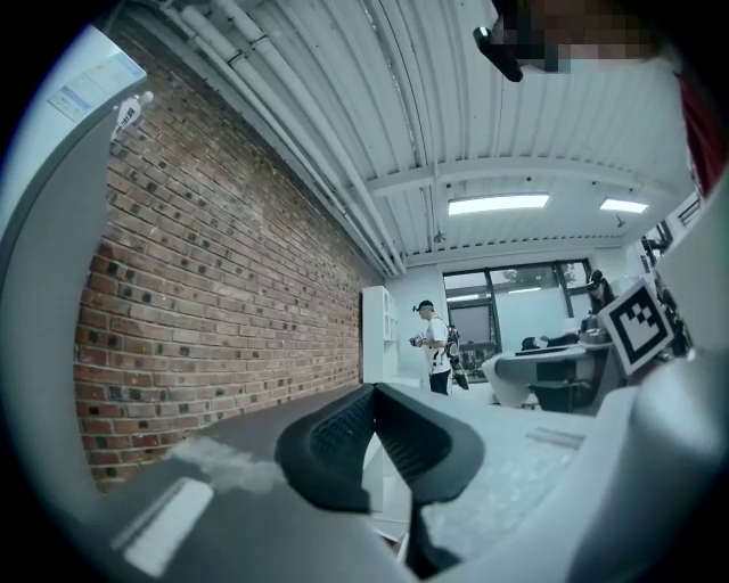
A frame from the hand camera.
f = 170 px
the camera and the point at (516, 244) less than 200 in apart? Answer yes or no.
Yes.
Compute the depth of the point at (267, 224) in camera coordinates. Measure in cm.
Measured from the camera, the point at (267, 224) is 94.2 cm away.
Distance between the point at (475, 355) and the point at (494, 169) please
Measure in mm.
The Euclidean distance from the point at (475, 355) to the point at (494, 169) measures 2885 mm.
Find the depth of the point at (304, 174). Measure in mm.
The estimated depth of the point at (304, 174) from the camera is 1275 mm.
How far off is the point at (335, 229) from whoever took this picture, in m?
The estimated depth of the point at (335, 229) from the camera is 1.772 m.
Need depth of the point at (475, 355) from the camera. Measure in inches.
The distance from the camera to the point at (475, 355) is 107.5 in.
